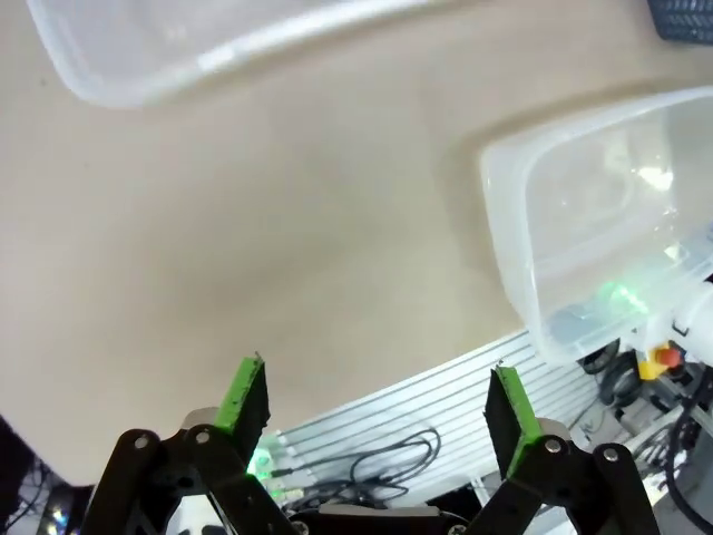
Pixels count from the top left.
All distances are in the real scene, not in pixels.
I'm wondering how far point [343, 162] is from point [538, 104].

19.5 cm

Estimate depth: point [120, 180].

29.5 cm

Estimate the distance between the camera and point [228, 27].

26.4 cm

